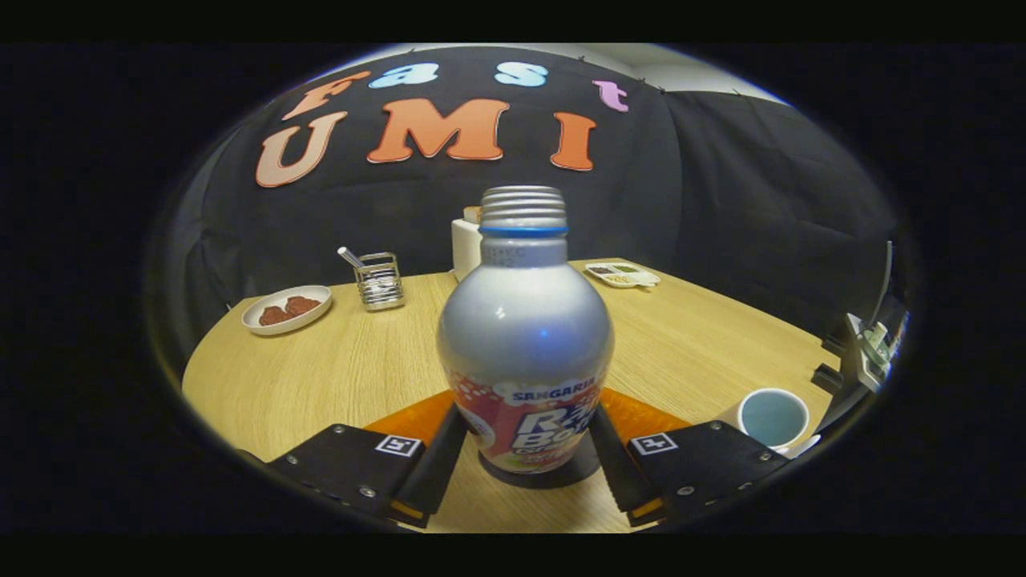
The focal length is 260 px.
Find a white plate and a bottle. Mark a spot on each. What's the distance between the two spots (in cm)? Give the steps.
White plate: at (311, 291), depth ≈ 39.9 cm
Bottle: at (525, 327), depth ≈ 7.6 cm
Offset in the image plane ≈ 40.9 cm
Depth offset = 39.9 - 7.6 = 32.3 cm
Total distance = sqrt(offset in the image plane^2 + depth offset^2) = sqrt(40.9^2 + 32.3^2) = 52.1 cm
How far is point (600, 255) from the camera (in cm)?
70.0
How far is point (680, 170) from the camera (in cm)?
65.9
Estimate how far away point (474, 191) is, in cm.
51.8
